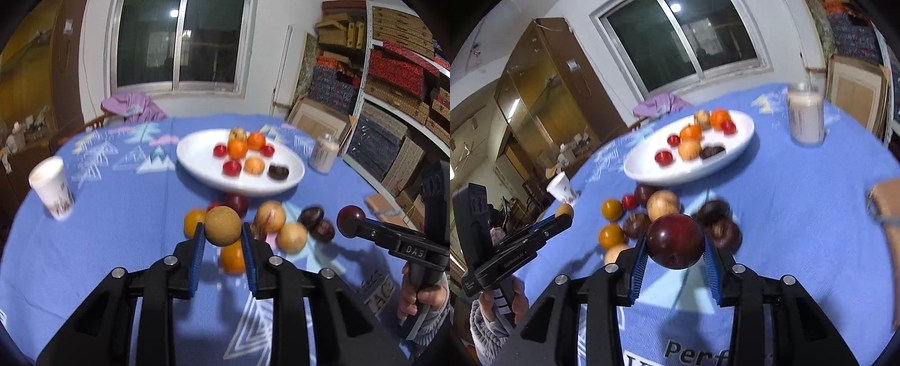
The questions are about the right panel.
Question: Grasp planning: width of the dark red plum-like fruit at [674, 240]?
(a) 0.021 m
(b) 0.037 m
Answer: (b) 0.037 m

Question: how far away is the dark red plum-like fruit at [674, 240] from the camera in this shot
(a) 0.995 m
(b) 0.215 m
(c) 0.463 m
(d) 0.100 m
Answer: (d) 0.100 m

